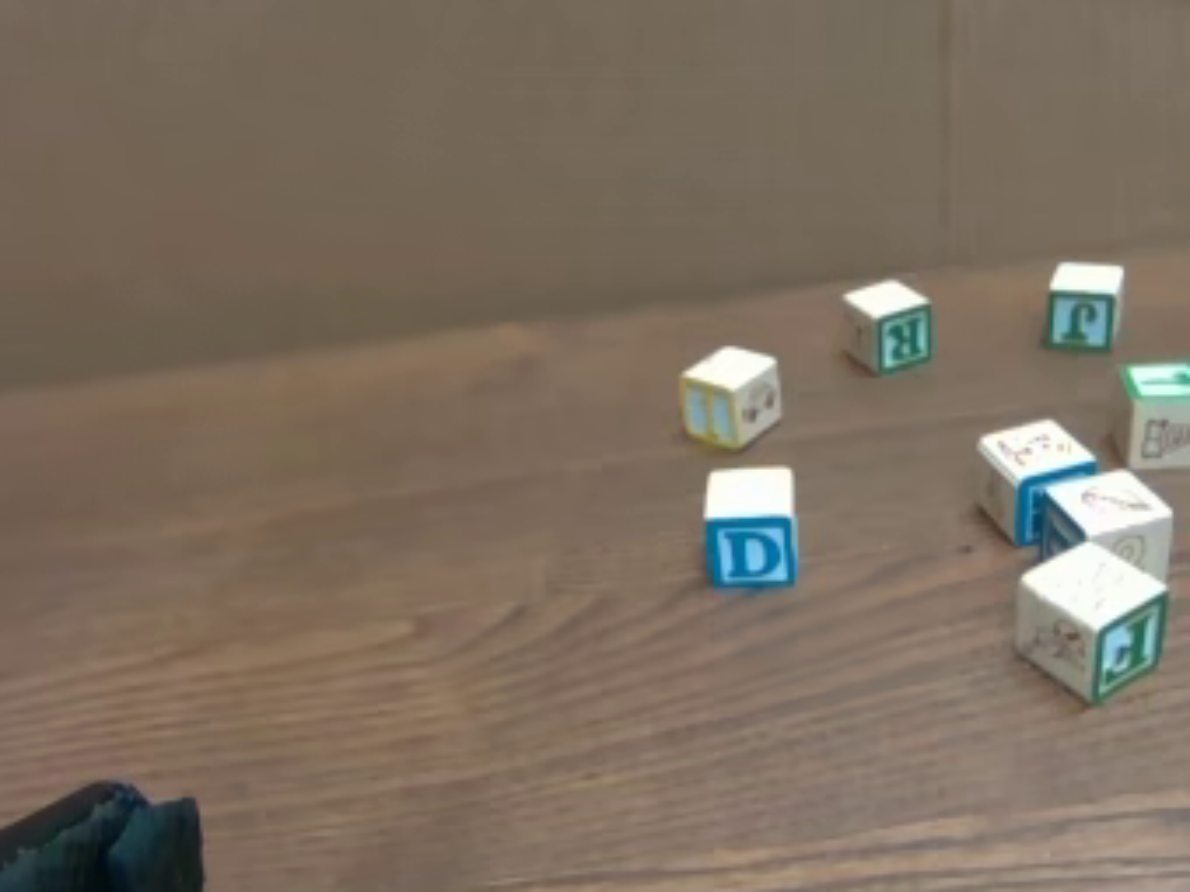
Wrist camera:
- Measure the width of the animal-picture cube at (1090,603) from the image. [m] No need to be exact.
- 0.05 m
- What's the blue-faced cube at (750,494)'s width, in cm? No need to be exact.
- 3 cm
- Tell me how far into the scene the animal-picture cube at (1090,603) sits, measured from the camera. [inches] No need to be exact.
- 13 in
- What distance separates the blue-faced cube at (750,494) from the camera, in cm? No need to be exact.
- 39 cm
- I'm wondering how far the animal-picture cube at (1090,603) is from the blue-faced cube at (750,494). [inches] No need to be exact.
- 5 in
